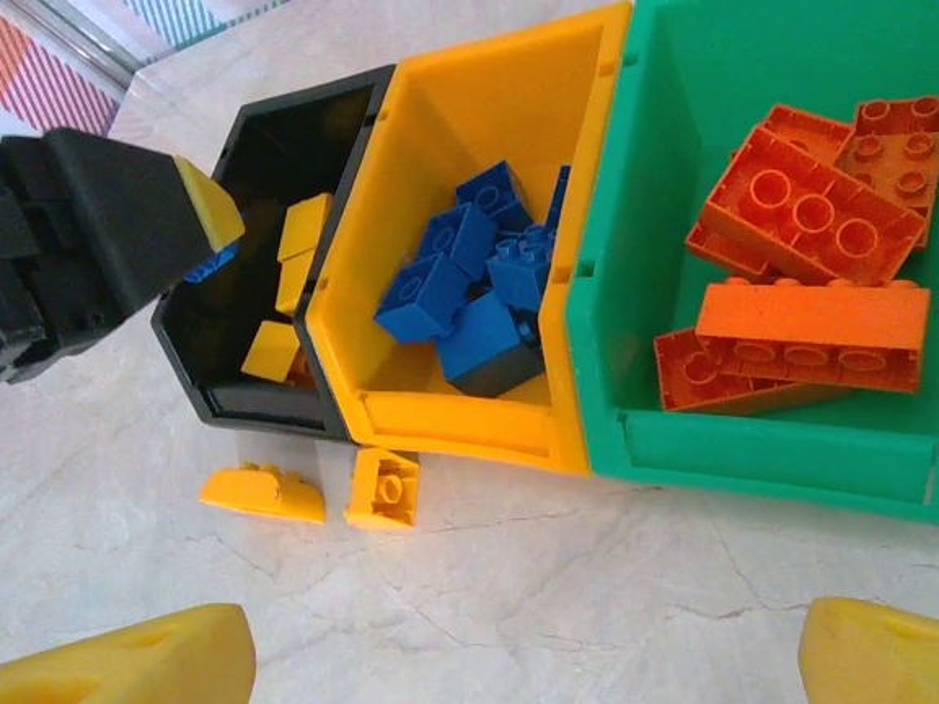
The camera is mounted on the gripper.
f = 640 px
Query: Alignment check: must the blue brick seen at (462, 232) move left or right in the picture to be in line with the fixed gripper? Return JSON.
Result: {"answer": "right"}
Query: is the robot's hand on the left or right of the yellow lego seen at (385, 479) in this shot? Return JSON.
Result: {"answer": "right"}
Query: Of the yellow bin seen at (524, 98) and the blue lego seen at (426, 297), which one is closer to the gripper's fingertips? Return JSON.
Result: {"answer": "blue lego"}
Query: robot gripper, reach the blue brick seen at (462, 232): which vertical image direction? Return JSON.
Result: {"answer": "up"}
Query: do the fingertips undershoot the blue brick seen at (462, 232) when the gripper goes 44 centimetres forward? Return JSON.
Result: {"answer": false}
